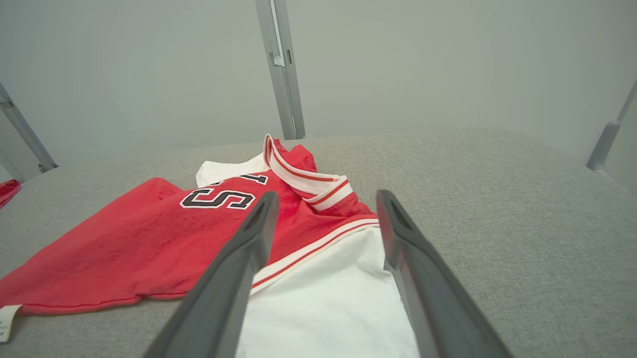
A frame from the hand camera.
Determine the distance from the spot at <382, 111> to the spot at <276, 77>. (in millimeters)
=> 320
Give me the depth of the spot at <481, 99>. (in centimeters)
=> 68.1
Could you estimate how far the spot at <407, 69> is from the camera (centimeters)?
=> 65.3
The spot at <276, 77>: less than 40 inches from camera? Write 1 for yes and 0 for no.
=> 1
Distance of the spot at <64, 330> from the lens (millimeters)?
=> 193
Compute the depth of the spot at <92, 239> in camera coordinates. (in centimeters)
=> 23.1
